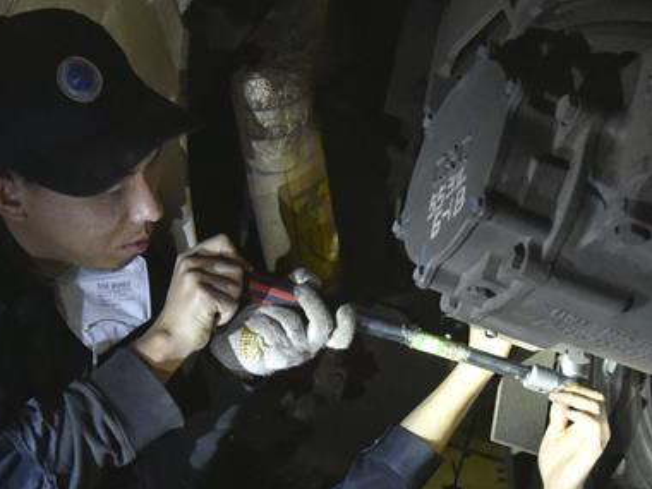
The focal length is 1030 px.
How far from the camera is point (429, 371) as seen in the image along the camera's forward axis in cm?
167

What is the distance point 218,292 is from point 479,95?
0.39 meters

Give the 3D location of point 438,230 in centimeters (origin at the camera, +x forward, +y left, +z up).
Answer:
(106, -12, 1)

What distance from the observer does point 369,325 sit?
4.14ft

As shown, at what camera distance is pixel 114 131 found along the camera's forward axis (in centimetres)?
127

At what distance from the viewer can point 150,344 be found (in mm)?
1195

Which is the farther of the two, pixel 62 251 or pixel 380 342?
pixel 380 342

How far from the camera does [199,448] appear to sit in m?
1.45

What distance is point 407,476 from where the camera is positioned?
137 centimetres

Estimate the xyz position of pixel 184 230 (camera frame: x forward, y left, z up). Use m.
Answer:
(1.37, 0.18, 0.02)

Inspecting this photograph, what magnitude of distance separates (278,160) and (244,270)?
0.17 meters

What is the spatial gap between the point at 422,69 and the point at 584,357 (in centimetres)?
45

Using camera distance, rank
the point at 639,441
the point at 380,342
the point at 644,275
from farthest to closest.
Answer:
1. the point at 380,342
2. the point at 639,441
3. the point at 644,275

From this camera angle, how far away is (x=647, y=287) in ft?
3.18

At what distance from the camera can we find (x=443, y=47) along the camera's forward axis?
49.8 inches

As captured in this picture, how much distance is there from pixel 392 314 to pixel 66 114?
19.0 inches

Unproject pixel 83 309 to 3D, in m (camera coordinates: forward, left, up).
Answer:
(1.35, 0.30, -0.08)

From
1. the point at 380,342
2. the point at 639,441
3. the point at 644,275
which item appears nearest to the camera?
the point at 644,275

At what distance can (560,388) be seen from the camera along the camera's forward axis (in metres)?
1.30

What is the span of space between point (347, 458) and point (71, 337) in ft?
2.21

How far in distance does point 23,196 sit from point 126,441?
0.35 meters

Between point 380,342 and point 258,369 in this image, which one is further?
point 380,342

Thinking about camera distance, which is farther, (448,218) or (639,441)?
(639,441)
